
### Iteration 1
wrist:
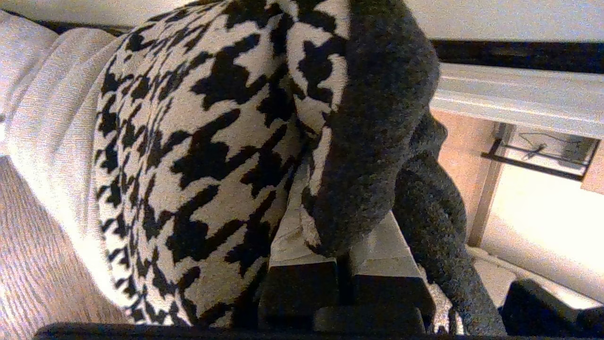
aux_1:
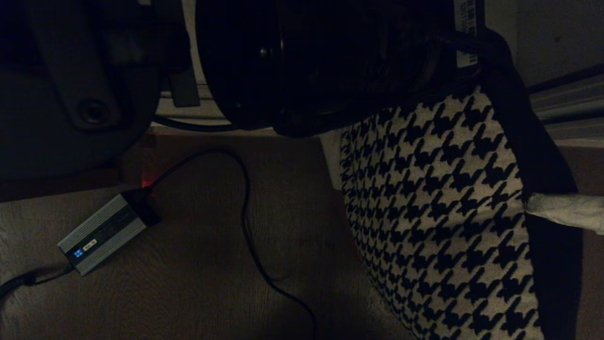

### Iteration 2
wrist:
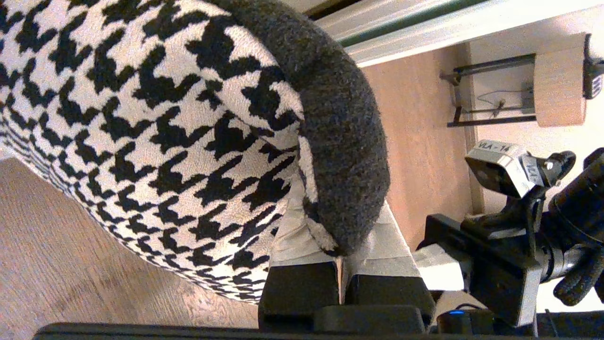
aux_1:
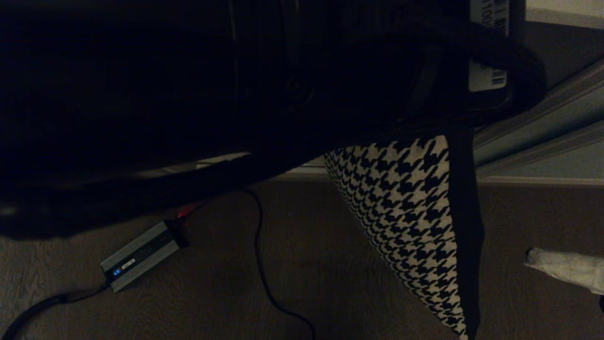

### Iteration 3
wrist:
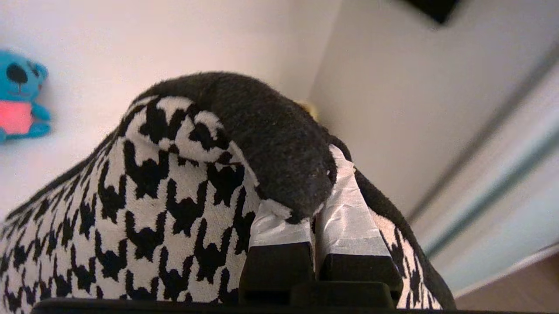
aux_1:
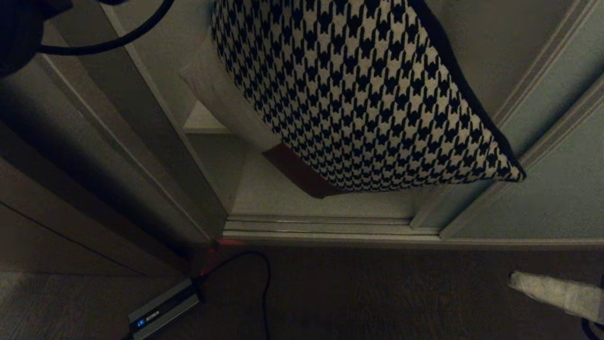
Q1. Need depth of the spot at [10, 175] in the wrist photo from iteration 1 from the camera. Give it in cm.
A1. about 32.3 cm

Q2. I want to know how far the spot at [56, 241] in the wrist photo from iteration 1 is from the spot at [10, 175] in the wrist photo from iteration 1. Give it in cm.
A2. about 8.8 cm

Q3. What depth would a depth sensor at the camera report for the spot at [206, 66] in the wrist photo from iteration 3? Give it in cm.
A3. about 71.4 cm

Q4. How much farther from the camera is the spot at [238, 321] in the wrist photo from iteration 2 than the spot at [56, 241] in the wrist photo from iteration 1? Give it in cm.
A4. 42.3 cm

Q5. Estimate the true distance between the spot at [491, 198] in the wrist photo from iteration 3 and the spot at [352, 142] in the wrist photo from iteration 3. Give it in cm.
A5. about 34.6 cm

